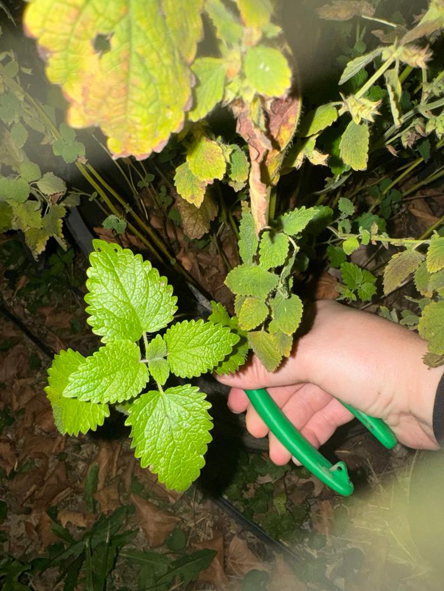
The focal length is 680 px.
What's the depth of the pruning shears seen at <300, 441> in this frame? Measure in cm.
about 55.5 centimeters
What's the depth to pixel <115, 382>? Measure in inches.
about 16.2 inches
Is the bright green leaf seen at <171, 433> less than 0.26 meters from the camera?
no
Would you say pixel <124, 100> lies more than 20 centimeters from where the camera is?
yes
